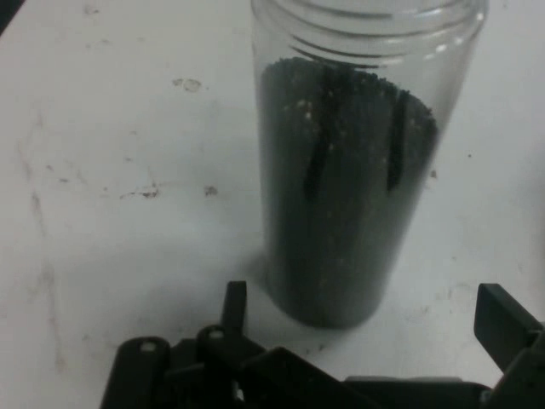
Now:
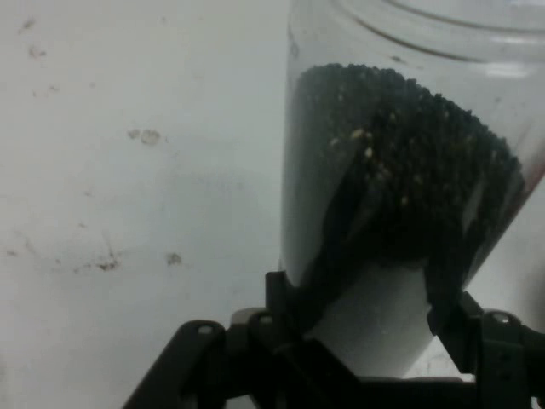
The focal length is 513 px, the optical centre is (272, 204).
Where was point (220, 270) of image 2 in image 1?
[253, 202]
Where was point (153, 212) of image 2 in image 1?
[193, 150]
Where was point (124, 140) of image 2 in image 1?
[169, 87]
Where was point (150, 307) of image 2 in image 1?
[187, 230]
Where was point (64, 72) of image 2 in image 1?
[115, 28]
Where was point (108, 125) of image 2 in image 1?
[154, 74]
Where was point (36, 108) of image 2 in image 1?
[89, 59]
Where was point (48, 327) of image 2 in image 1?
[95, 243]
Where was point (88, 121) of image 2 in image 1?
[136, 70]
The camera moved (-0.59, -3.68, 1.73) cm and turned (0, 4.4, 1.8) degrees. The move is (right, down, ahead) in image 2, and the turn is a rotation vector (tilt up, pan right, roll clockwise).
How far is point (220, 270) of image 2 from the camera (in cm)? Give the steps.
Match in image 1: (253, 202)
Lens distortion: small
Without the rotation = (253, 202) rotated by (0, -4.4, -1.8) degrees = (213, 203)
Shift in y = 203 - 270 = -67 px
Pixels from centre = 203 - 204 = -1 px
Depth = (focal length × move down - pixels from centre × move ahead) / shift = (513 × (-3.68) - (-1) × 1.73) / (-67) = (-1887.84 - (-1.73)) / (-67) = -1886.11 / (-67) = 28.2 cm
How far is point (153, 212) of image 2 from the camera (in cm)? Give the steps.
Match in image 1: (193, 150)
Lens distortion: small
Without the rotation = (193, 150) rotated by (0, -4.4, -1.8) degrees = (150, 152)
Shift in y = 152 - 212 = -60 px
Pixels from centre = 152 - 204 = -52 px
Depth = (focal length × move down - pixels from centre × move ahead) / shift = (513 × (-3.68) - (-52) × 1.73) / (-60) = (-1887.84 - (-89.96)) / (-60) = -1797.88 / (-60) = 30.0 cm
